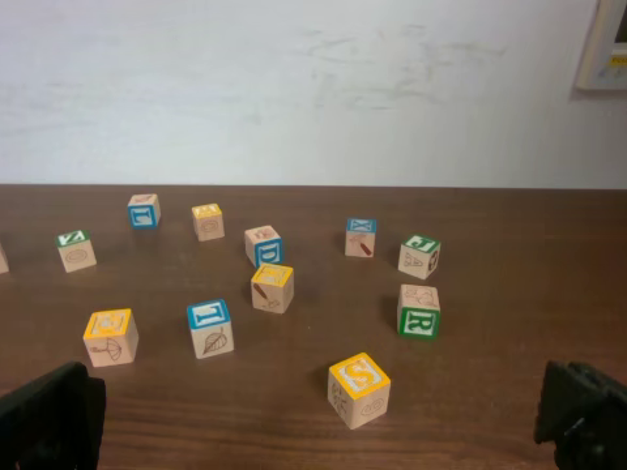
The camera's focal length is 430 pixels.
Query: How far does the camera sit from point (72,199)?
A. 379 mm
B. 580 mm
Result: B.
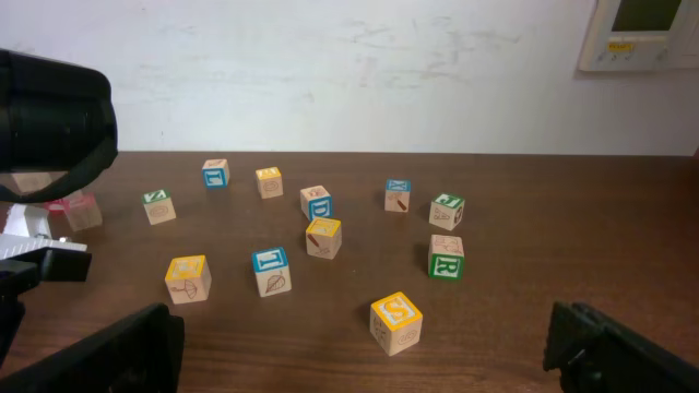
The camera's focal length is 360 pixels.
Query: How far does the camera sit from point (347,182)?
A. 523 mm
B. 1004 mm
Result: A.
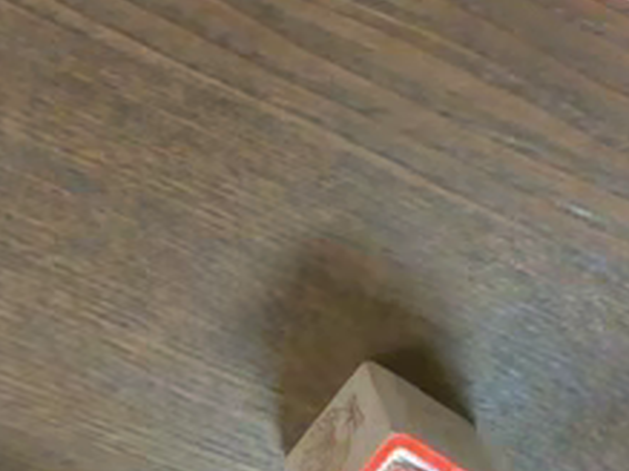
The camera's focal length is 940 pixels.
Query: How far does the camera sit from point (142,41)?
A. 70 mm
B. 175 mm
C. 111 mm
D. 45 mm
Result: B.
